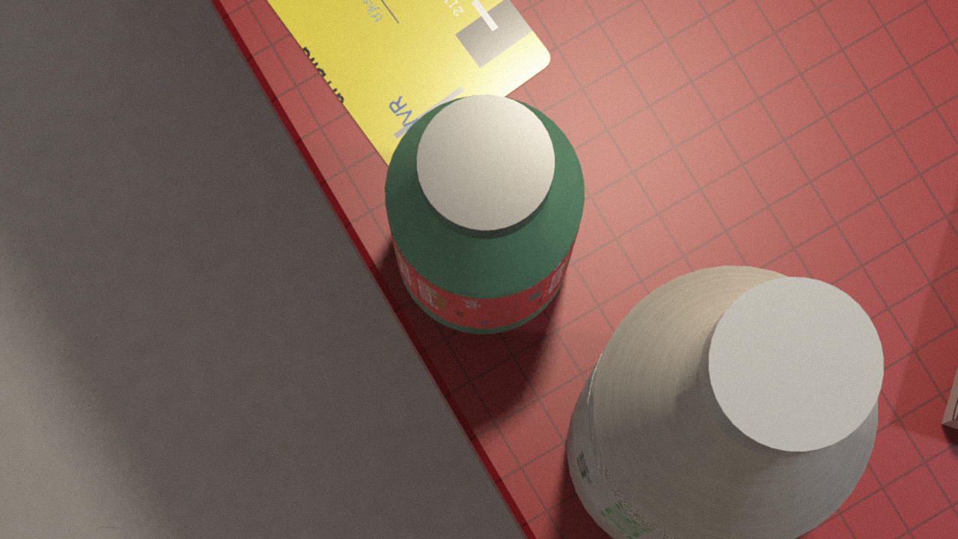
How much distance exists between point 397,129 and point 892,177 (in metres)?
0.136

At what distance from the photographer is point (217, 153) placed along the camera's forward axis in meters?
1.281

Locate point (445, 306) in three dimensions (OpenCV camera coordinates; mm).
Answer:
(-8, 9, 589)

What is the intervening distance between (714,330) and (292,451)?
2.859ft

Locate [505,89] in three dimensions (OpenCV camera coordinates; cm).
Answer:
(0.7, -4.9, 64.3)

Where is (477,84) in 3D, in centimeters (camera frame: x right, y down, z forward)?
(-0.1, -5.0, 64.3)

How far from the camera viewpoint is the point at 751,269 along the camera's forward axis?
0.495 m

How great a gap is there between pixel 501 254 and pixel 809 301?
13.9 centimetres

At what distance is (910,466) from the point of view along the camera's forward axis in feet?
2.066

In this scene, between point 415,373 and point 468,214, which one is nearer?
point 468,214

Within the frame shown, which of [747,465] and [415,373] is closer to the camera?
[747,465]

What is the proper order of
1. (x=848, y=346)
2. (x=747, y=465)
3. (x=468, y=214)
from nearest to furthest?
(x=848, y=346) → (x=747, y=465) → (x=468, y=214)

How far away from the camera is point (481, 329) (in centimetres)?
62.4

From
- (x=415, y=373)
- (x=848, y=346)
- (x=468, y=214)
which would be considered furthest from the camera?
(x=415, y=373)

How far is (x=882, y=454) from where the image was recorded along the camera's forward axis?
0.630 meters

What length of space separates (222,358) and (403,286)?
0.643 metres

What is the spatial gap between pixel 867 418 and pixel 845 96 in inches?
7.10

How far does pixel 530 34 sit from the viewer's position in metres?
0.645

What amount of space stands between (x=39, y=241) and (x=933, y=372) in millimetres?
737

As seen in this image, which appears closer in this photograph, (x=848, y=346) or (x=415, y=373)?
(x=848, y=346)

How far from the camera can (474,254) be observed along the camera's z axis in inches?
20.89

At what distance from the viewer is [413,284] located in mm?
593

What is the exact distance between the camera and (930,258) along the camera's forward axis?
2.091ft
